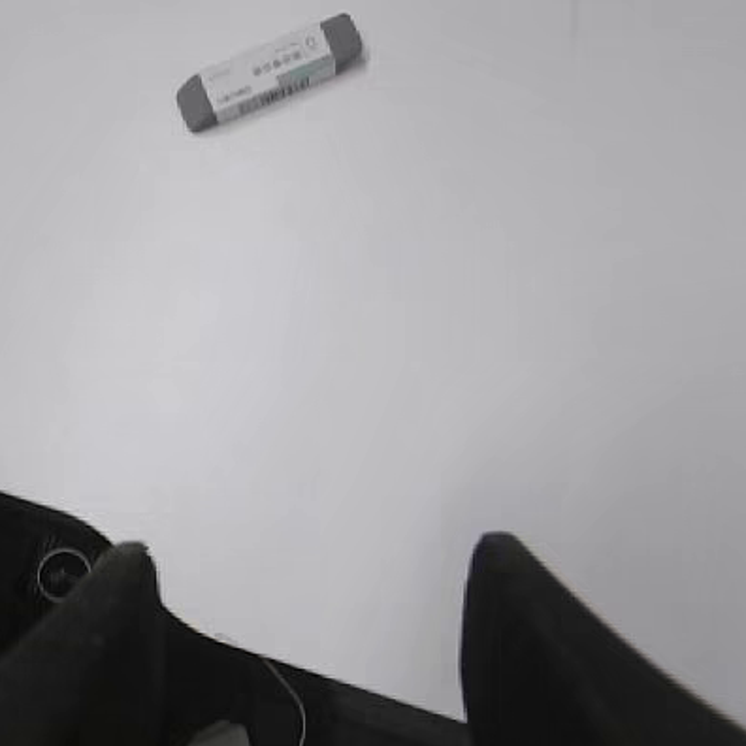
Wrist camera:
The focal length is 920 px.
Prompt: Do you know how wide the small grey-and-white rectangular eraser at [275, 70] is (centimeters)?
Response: 1.7 cm

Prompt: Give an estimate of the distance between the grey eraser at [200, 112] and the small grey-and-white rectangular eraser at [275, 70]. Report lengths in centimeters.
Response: 2.8 cm

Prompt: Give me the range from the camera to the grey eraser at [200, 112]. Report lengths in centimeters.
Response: 30.6 cm

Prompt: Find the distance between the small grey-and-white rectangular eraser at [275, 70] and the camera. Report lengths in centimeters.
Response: 30.4 cm

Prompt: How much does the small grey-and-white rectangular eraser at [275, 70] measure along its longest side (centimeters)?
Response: 6.3 cm

